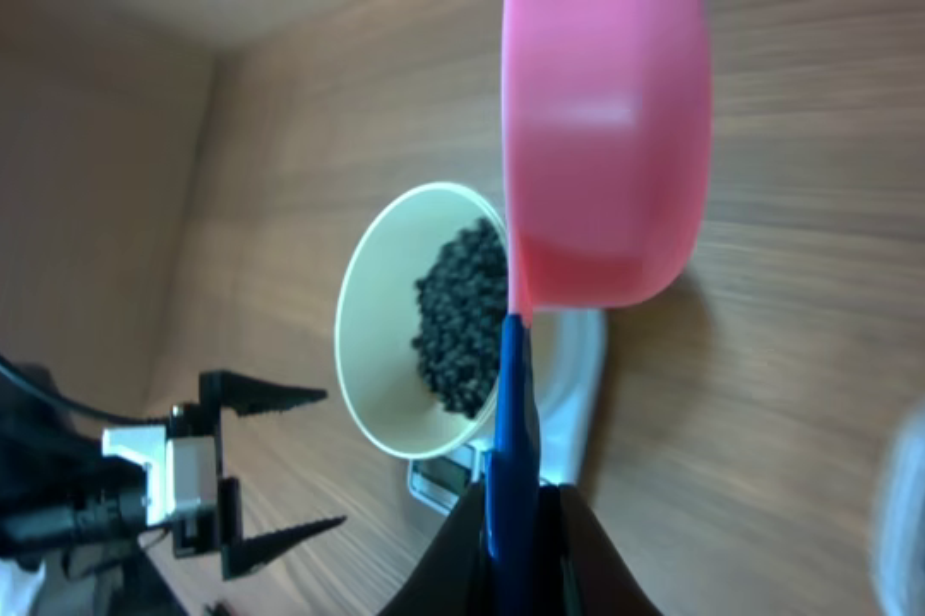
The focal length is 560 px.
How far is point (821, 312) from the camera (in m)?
0.29
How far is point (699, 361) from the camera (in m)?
0.33
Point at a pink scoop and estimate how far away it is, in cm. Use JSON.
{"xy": [607, 65], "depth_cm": 10.3}
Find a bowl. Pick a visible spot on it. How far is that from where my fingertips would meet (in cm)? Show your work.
Where the fingertips would meet: at (526, 510), depth ~ 9.5 cm
Bowl: at (405, 421), depth ~ 37.3 cm
Ahead = object depth - fingertip depth = 37.3 - 9.5 = 27.8 cm
Right of the fingertips ~ -8.2 cm
Down from the fingertips ~ 4.2 cm
Distance = sqrt(ahead**2 + right**2 + down**2) = sqrt(27.8**2 + (-8.2)**2 + 4.2**2) = 29.3 cm
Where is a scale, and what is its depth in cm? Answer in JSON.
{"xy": [442, 476], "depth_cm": 42.4}
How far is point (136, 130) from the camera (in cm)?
83.3
